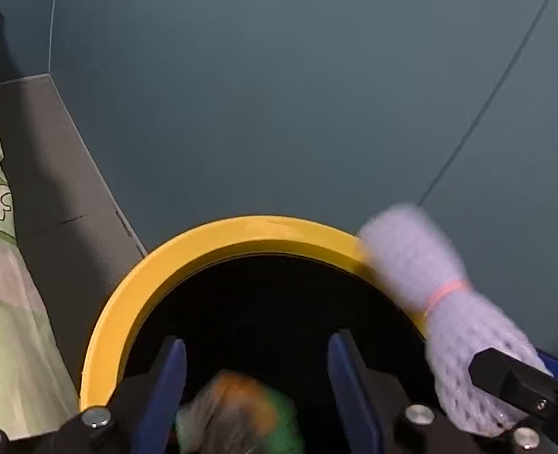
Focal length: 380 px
Q: Distance of the point at (310,291) relative to the point at (217,320)?
A. 127 mm B. 79 mm
A: B
Q: Distance of the point at (291,436) relative to the point at (117,132)?
A. 516 mm B. 1805 mm C. 784 mm D. 1189 mm
A: C
Q: Distance of the point at (482,290) relative to the point at (4,307)?
A. 239 mm B. 392 mm C. 146 mm
A: B
Q: distance camera the point at (4,307)
A. 127 mm B. 212 mm
A: B
Q: Estimate how far from the lens the point at (291,436) is.
A. 1155 mm B. 162 mm C. 600 mm D. 312 mm
A: D
